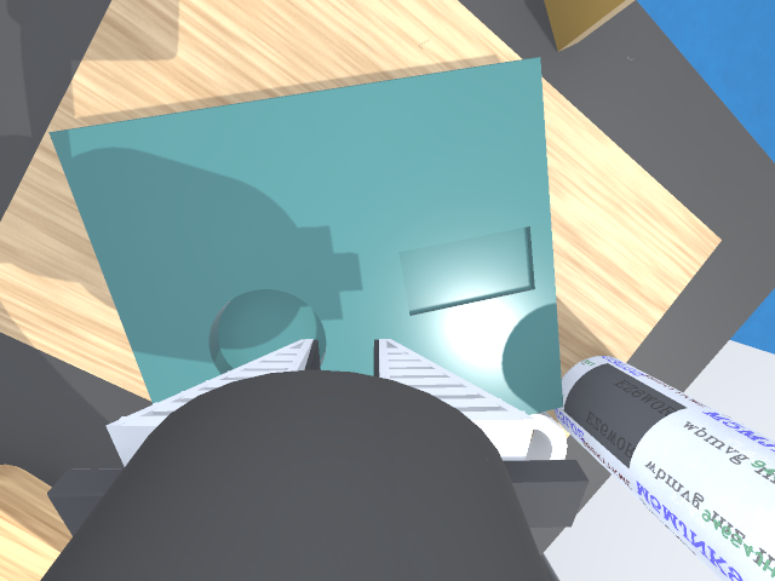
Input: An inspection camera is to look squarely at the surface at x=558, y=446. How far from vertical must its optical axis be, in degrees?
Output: 1
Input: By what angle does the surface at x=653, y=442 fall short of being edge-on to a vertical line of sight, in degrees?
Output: 0
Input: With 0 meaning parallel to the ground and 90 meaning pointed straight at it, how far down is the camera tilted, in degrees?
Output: 76
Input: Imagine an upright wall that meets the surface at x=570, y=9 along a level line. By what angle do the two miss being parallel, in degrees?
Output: 0
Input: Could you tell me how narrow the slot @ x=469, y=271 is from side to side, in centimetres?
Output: 3
